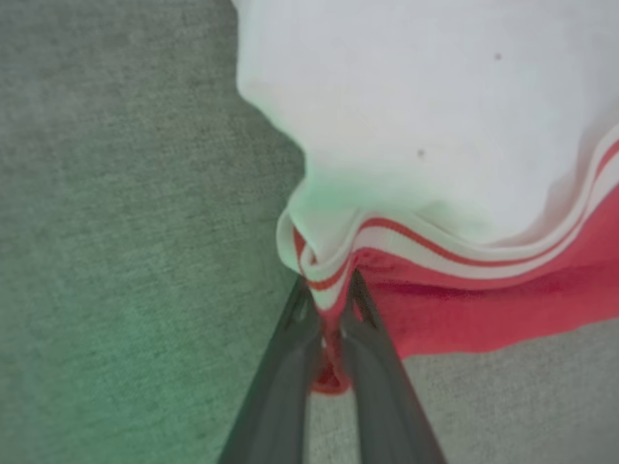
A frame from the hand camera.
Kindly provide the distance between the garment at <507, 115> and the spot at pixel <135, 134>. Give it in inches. 4.0 inches
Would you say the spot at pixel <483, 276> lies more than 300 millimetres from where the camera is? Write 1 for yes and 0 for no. 0
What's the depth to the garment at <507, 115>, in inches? 3.7 inches
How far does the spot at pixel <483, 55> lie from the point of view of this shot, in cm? 9.0 centimetres
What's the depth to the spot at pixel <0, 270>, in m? 0.091 metres
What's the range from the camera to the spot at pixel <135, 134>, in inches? 3.5 inches
